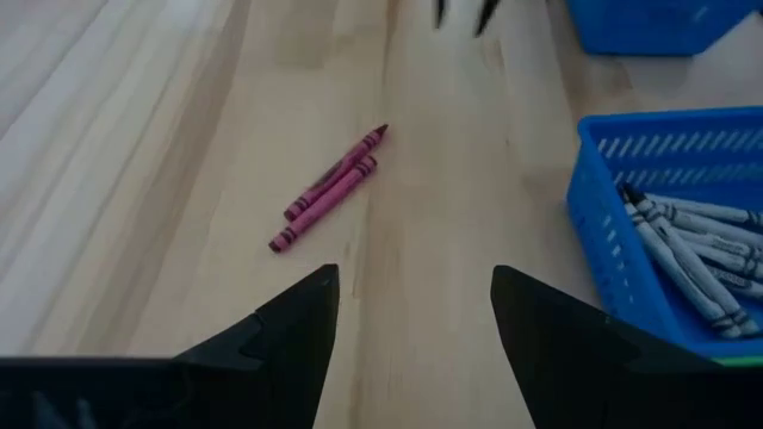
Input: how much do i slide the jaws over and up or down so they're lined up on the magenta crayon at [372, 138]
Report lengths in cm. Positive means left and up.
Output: (+1.8, +1.8)
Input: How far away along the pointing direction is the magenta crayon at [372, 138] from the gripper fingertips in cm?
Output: 15.5
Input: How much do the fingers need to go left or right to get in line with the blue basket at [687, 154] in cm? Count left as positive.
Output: -15.4
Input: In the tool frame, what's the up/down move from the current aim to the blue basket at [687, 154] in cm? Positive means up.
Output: +1.7
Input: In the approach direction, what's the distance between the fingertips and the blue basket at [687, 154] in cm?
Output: 11.1
